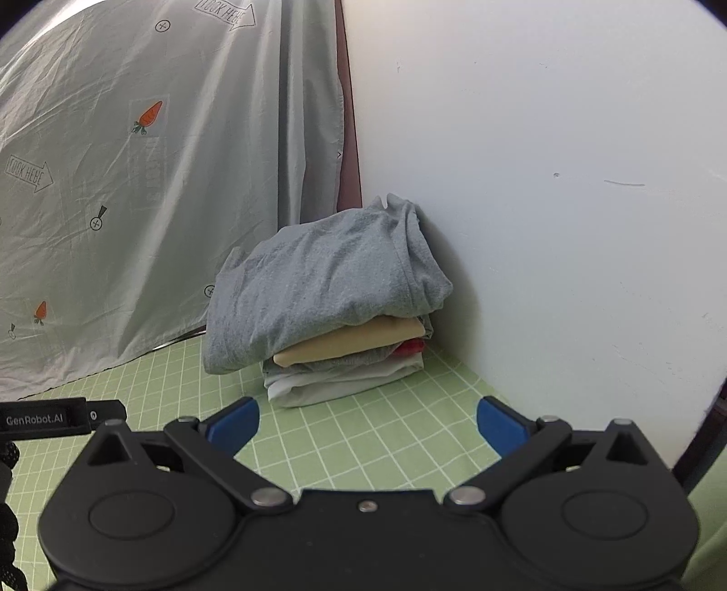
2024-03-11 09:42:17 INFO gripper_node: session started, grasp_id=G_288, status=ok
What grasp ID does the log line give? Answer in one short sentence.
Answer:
The grasp ID in the log line is G_288.
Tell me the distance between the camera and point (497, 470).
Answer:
64 mm
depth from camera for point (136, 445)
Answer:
65 mm
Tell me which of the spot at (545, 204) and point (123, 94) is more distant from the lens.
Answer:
point (123, 94)
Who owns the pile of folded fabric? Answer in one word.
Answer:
Unknown
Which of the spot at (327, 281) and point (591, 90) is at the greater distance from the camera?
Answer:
the spot at (327, 281)
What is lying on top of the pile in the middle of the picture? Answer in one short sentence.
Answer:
It is a piece of grey folded fabric.
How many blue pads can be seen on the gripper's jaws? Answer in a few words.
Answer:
Two blue pads.
